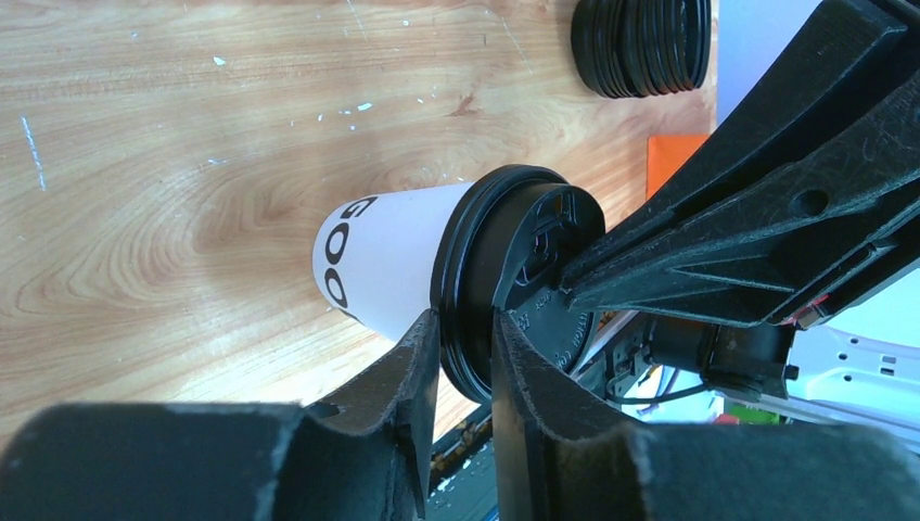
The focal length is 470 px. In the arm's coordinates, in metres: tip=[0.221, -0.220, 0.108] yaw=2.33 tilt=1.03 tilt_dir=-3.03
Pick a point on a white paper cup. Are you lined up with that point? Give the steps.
White paper cup: pixel (378, 238)
Spot straight below the gripper: (392, 300)
Gap right in the picture ≈ 0.003 m
Gap up in the picture ≈ 0.022 m
Picture right, in the arm's axes = (cos(yaw), sin(yaw)) = (cos(2.33), sin(2.33)) = (-0.688, 0.725)
Picture up, in the arm's axes = (-sin(yaw), cos(yaw)) = (-0.725, -0.688)
Move = gap right × picture right + gap up × picture up = 0.003 × (-0.688, 0.725) + 0.022 × (-0.725, -0.688) = (-0.018, -0.013) m
Goal = tip + move = (0.221, -0.220) + (-0.018, -0.013) = (0.203, -0.233) m
Distance to move = √((-0.018)² + (-0.013)²) = 0.022 m
Lined up (within 0.02 m)? 0.022 ≥ 0.02, so no
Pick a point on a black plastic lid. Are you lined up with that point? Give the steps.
Black plastic lid: pixel (525, 221)
Spot straight below the gripper: (392, 300)
Gap right in the picture ≈ 0.013 m
Gap up in the picture ≈ 0.031 m
Picture right, in the arm's axes = (cos(yaw), sin(yaw)) = (cos(2.33), sin(2.33)) = (-0.688, 0.725)
Picture up, in the arm's axes = (-sin(yaw), cos(yaw)) = (-0.725, -0.688)
Move = gap right × picture right + gap up × picture up = 0.013 × (-0.688, 0.725) + 0.031 × (-0.725, -0.688) = (-0.031, -0.012) m
Goal = tip + move = (0.221, -0.220) + (-0.031, -0.012) = (0.190, -0.232) m
Distance to move = √((-0.031)² + (-0.012)²) = 0.033 m
Lined up (within 0.02 m)? 0.033 ≥ 0.02, so no
